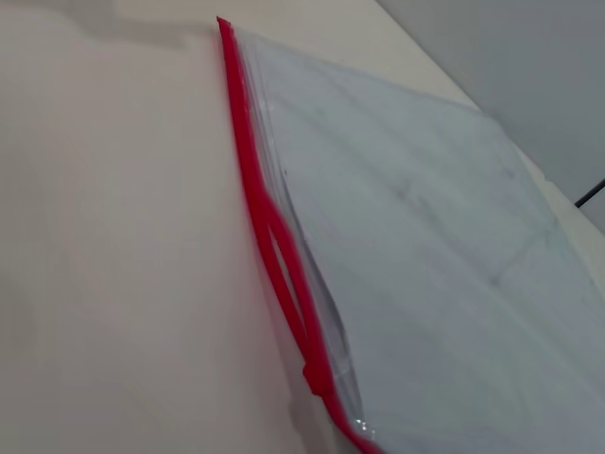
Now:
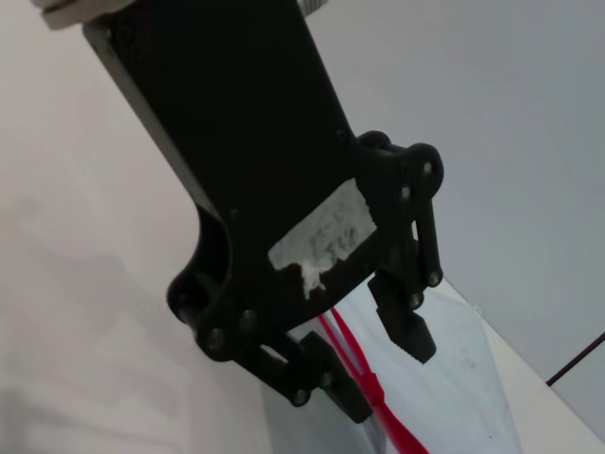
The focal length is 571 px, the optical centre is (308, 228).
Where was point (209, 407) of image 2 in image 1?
[212, 177]
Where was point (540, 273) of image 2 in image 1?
[581, 80]
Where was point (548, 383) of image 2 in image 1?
[577, 205]
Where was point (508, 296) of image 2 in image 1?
[541, 111]
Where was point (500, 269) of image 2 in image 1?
[535, 80]
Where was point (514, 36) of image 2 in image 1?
out of view
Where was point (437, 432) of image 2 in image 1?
[461, 232]
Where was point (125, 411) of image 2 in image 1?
[116, 167]
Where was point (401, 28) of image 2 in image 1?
out of view
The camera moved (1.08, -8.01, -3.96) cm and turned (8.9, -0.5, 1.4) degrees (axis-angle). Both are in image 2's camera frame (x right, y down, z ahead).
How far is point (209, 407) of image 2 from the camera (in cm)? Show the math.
In image 1: (212, 177)
Lens distortion: small
Corrected for the turn = (212, 177) rotated by (-8.9, 0.5, -1.4) degrees = (217, 268)
Shift in y = 268 - 407 = -139 px
Pixels from centre = 268 - 228 = 40 px
Depth = (focal length · move down - pixels from centre · move ahead) / shift = (571 · (-8.01) - 40 · (-3.96)) / (-139) = (-4573.71 - (-158.4)) / (-139) = -4415.31 / (-139) = 31.8 cm
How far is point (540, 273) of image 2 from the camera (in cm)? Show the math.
In image 1: (581, 80)
Lens distortion: small
Corrected for the turn = (581, 80) rotated by (-8.9, 0.5, -1.4) degrees = (577, 165)
Shift in y = 165 - 273 = -108 px
Pixels from centre = 165 - 228 = -63 px
Depth = (focal length · move down - pixels from centre · move ahead) / shift = (571 · (-8.01) - (-63) · (-3.96)) / (-108) = (-4573.71 - 249.48) / (-108) = -4823.19 / (-108) = 44.7 cm
